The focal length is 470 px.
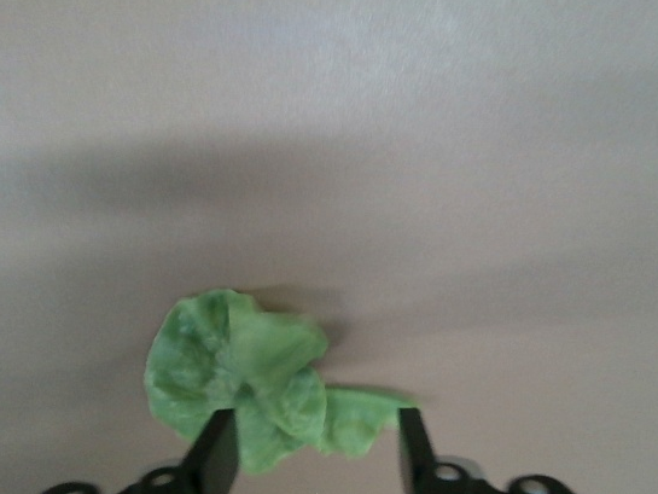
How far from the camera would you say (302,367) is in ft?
0.792

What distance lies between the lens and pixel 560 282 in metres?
0.246

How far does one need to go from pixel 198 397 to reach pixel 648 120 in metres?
0.270

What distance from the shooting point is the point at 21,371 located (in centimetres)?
24.9

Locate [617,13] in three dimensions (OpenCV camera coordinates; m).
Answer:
(0.132, -0.106, 0.208)

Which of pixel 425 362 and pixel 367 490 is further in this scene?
pixel 367 490

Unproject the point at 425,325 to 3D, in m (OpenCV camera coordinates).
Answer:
(0.053, 0.043, 0.251)

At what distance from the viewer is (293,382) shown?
0.797 feet

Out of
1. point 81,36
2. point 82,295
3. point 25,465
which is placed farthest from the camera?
point 25,465

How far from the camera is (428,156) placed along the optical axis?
224mm

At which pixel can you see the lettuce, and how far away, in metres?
(237, 377), 0.246 metres

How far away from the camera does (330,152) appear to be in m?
0.222

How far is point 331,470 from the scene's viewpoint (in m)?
0.277

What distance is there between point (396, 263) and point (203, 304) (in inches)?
3.97

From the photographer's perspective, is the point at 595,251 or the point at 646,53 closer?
the point at 646,53

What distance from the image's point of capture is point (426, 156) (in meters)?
0.224

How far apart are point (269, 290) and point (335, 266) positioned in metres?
0.036

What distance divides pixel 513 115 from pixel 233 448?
0.188 meters
